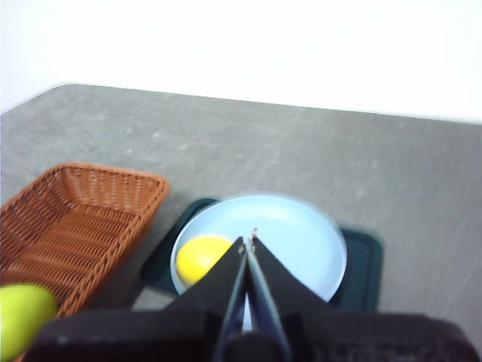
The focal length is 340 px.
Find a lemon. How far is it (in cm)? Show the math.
Pixel: (198, 256)
Opposite edges: (179, 274), (218, 236)
Apparent span = sqrt((218 - 179)^2 + (274 - 236)^2) = 54 px
Actual span ≈ 5.8 cm
Distance from the camera = focal length * actual span / apparent span = 340 * 5.8 / 54 = 36.5 cm
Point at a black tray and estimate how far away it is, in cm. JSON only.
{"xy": [357, 293], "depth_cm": 37.2}
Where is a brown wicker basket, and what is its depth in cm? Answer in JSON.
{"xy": [74, 224], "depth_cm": 48.0}
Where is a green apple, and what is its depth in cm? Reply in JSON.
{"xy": [27, 305], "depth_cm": 30.5}
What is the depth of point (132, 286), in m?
0.401
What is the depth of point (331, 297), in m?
0.370
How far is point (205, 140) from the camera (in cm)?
66.8
